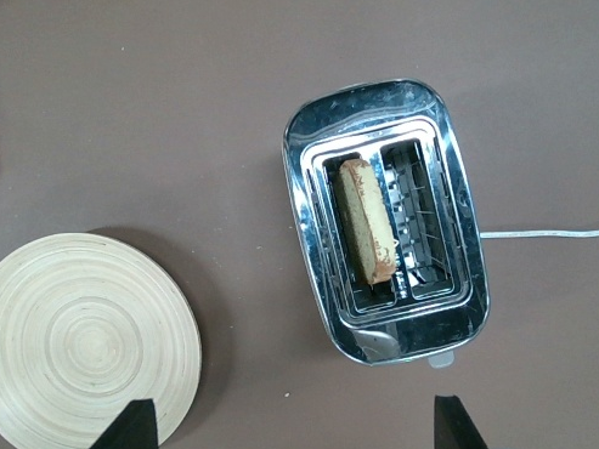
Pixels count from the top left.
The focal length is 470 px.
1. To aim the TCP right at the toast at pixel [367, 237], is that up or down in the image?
up
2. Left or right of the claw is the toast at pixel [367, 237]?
right
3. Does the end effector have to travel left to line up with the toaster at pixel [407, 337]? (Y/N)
N
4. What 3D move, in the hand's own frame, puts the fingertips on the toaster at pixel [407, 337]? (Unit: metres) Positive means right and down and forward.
0.084, 0.061, 0.246
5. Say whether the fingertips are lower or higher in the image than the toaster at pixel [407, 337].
lower
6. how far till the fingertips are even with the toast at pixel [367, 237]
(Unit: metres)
0.229
